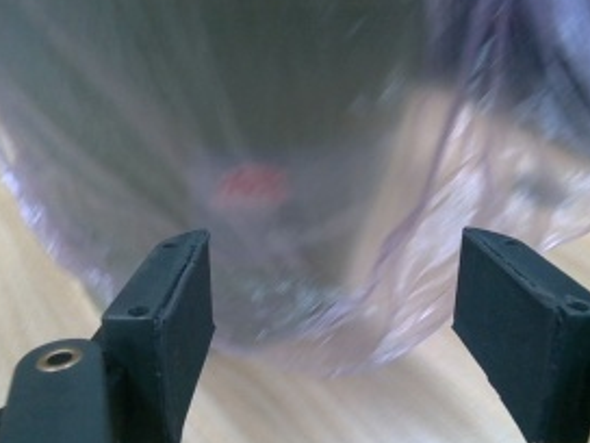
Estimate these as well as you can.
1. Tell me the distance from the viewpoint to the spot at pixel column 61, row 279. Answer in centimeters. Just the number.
25.7
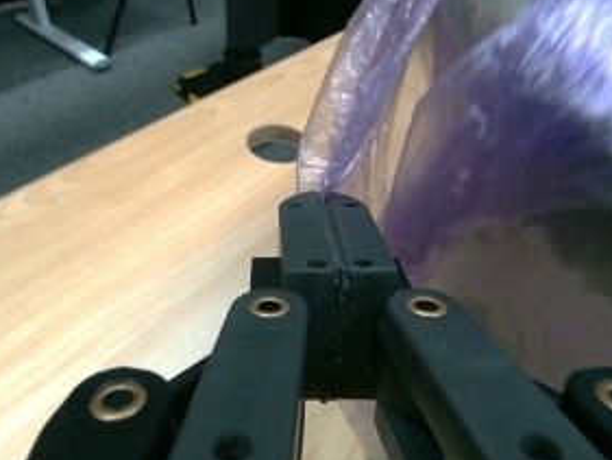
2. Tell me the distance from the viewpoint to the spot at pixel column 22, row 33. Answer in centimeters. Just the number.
169.8
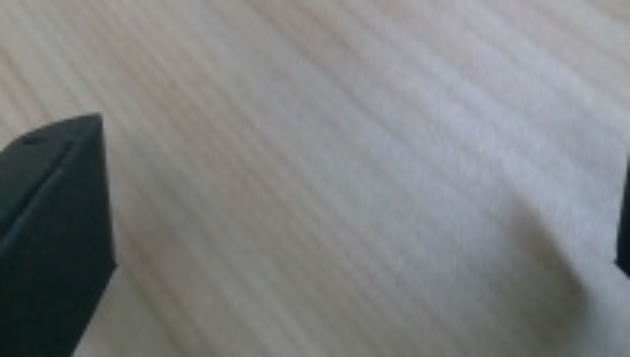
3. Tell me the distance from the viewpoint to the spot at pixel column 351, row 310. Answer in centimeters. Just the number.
10.9
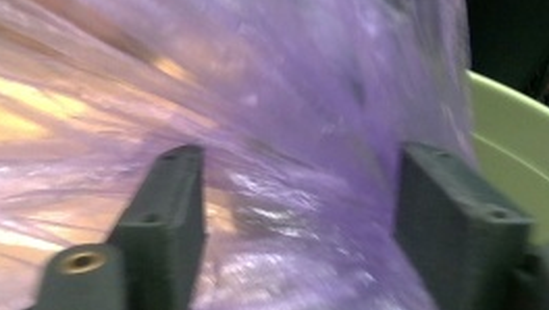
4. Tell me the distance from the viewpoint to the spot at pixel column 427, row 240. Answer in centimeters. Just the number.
8.6
